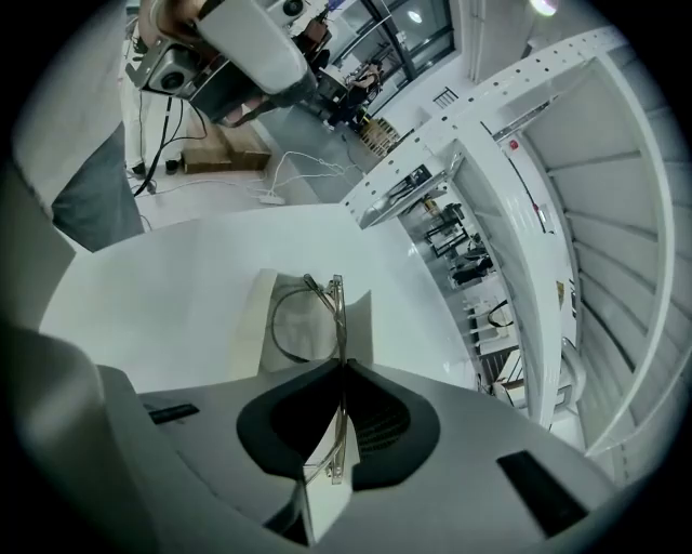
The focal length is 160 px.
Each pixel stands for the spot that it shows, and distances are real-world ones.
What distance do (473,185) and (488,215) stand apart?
0.369 feet

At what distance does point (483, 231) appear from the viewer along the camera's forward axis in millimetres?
616

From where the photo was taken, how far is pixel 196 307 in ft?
0.303

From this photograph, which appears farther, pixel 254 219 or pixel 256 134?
pixel 256 134

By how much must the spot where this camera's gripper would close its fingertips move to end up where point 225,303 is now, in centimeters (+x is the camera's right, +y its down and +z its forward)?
(-8.6, -3.2, 0.2)

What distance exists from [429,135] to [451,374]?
2.774 ft

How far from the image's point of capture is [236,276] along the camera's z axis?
0.402 ft

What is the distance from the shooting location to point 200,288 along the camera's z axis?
9.9 cm

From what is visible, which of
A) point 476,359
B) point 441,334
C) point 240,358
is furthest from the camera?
point 476,359

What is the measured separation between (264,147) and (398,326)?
5.508ft

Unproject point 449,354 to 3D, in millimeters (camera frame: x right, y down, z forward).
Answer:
(480, 365, 643)

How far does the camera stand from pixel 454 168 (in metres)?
0.446

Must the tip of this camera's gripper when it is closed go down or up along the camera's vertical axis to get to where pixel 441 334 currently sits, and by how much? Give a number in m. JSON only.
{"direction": "down", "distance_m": 0.214}

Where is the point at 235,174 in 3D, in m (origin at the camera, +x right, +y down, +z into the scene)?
(-0.897, -0.819, 1.044)

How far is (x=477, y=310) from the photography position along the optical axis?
9.893ft

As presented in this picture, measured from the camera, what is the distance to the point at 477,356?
251.6cm

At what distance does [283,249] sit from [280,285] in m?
0.041

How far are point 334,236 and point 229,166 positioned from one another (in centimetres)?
141.8

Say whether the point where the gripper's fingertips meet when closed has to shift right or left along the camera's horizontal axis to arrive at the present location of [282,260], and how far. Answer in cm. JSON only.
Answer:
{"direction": "left", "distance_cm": 5.8}

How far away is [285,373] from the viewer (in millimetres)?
76

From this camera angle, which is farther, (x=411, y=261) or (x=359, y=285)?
(x=411, y=261)

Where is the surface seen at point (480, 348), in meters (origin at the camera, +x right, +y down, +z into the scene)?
(2.661, 1.445, 2.531)

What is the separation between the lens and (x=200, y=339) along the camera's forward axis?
0.284ft

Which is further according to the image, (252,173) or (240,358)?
(252,173)

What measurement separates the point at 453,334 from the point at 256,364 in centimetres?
99.2

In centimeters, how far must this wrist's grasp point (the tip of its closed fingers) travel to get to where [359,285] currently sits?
13.4

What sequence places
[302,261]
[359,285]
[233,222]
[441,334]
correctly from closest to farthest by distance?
[233,222], [302,261], [359,285], [441,334]
